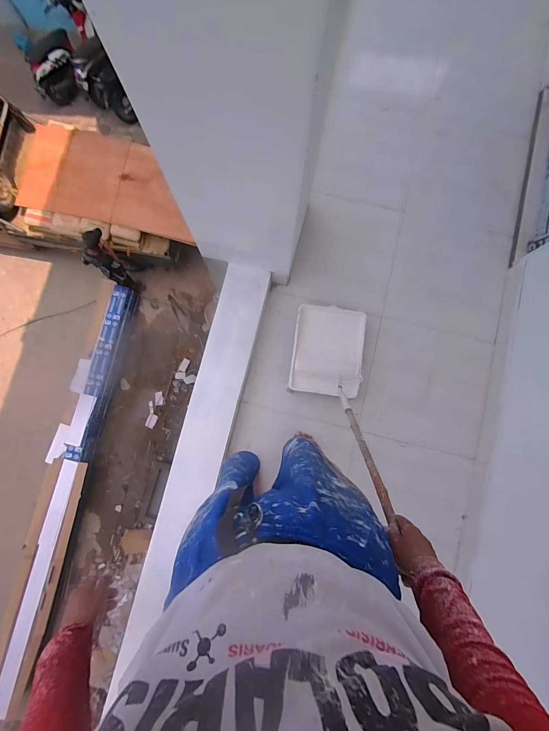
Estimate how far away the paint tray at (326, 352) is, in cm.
126.5
